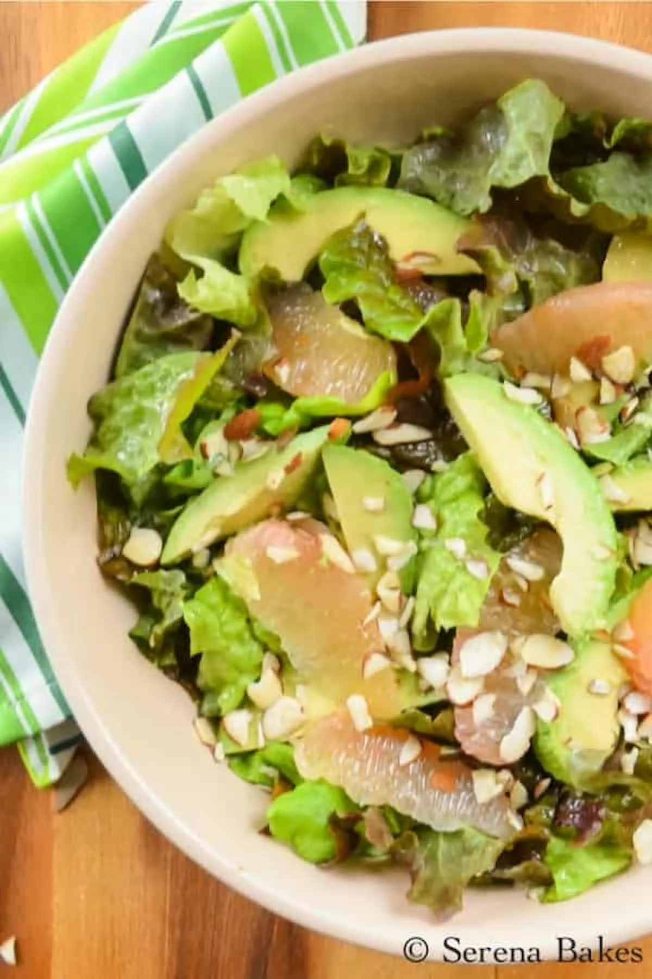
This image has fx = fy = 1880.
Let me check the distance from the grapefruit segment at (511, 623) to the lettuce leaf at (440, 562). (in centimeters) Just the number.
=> 2.9
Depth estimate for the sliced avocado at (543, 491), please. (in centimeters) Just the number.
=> 54.6
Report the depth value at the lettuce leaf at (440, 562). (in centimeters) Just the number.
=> 55.6
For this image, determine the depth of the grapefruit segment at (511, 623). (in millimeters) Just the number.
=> 561
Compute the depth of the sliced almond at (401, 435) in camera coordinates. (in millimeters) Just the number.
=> 565
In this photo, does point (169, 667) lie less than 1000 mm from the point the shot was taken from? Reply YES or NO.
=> YES
